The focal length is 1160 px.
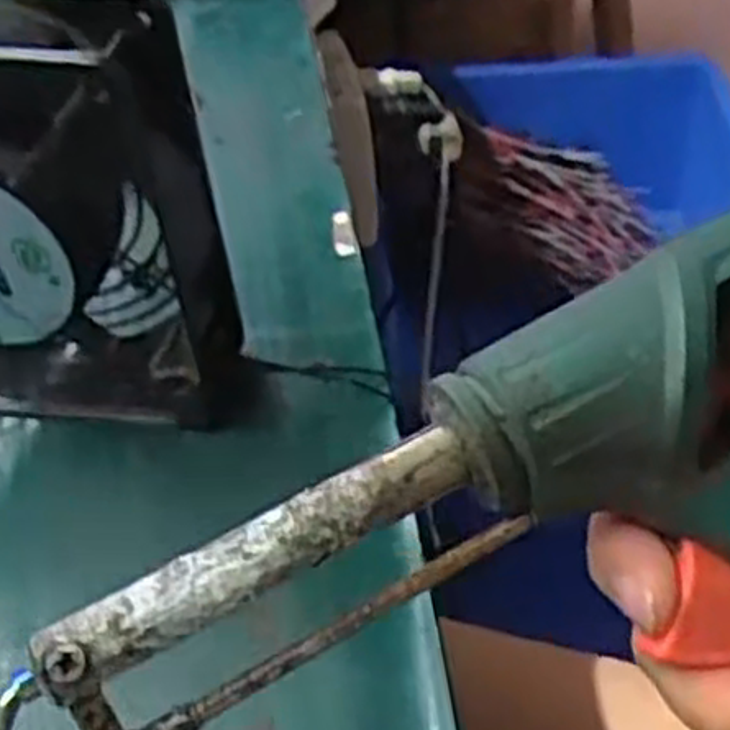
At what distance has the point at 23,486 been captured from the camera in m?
0.36

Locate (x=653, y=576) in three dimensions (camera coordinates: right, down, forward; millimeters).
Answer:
(54, 40, 212)

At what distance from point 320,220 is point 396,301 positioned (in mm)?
447

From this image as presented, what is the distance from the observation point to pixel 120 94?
0.952 feet

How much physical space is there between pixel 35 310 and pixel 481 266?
819mm

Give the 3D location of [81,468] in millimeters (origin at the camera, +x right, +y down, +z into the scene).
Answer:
(-86, 32, 360)

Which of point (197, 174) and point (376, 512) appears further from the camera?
point (197, 174)

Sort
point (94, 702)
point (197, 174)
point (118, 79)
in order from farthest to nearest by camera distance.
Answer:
point (197, 174) → point (118, 79) → point (94, 702)

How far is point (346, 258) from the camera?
1.390 feet

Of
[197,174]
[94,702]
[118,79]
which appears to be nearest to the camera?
[94,702]

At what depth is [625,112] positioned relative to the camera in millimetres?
1264

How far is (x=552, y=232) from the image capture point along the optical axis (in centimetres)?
118.4

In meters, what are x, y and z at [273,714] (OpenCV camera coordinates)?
(-0.023, 0.088, 0.285)

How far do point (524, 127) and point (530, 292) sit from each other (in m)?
0.19

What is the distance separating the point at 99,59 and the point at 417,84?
1.408 feet

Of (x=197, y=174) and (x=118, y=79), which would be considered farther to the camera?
(x=197, y=174)

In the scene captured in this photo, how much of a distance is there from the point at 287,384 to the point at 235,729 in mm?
115

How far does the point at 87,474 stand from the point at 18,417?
0.104 feet

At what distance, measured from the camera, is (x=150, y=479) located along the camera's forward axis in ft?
1.16

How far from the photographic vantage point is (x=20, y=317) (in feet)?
1.12

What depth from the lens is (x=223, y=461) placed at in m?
0.35

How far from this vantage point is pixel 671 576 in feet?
0.69
